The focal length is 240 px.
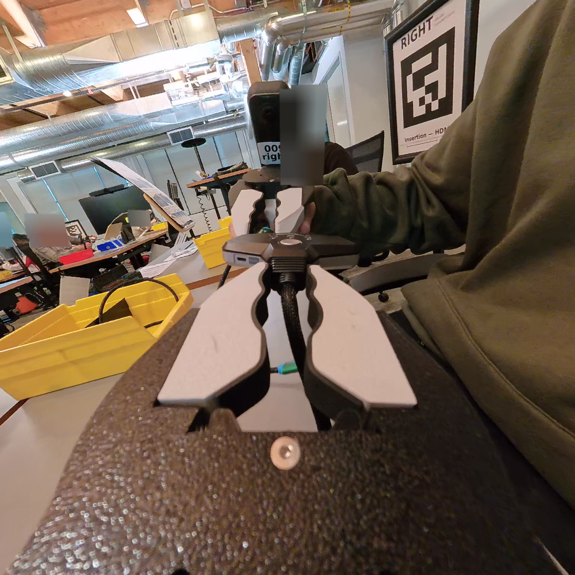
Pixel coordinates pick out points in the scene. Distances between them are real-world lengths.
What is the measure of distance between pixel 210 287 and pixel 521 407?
0.691 meters

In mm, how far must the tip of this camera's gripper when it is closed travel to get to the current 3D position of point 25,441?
457

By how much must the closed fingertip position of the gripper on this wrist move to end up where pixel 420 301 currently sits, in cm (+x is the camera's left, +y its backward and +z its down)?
(-18.4, -19.0, 3.0)

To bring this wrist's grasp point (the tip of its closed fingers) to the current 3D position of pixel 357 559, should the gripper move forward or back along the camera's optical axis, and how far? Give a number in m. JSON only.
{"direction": "back", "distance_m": 0.106}

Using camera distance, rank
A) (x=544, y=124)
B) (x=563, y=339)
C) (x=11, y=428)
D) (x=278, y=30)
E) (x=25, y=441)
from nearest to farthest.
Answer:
(x=563, y=339), (x=544, y=124), (x=25, y=441), (x=11, y=428), (x=278, y=30)

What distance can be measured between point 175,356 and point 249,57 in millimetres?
4440

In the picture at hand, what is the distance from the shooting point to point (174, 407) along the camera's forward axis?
61 mm

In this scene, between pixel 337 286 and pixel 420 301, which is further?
pixel 420 301

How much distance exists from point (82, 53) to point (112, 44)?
0.322 m

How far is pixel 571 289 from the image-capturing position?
0.184 meters

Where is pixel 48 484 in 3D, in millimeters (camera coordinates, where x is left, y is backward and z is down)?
(258, -261, 213)

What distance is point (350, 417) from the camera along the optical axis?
0.059 meters

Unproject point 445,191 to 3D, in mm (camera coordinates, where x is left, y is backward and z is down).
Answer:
(-232, -354, -141)

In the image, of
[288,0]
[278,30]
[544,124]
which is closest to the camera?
[544,124]

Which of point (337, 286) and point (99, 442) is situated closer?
point (99, 442)

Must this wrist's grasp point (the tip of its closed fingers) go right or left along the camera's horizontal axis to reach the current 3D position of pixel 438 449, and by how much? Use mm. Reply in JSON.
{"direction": "right", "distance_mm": 34}

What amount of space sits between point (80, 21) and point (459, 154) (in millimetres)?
4893

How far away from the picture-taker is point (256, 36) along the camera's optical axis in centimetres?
292.4

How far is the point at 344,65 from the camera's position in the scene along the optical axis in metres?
3.343

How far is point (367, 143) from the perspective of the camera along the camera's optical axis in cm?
128.7

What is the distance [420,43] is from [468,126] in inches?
17.65

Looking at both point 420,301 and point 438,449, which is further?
point 420,301

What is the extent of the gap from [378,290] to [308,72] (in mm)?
5704

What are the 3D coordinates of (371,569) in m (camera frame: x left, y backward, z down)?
(-0.013, -0.036, 0.042)

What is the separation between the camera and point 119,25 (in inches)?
119.21

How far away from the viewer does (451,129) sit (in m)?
0.338

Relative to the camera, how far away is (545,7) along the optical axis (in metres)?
0.215
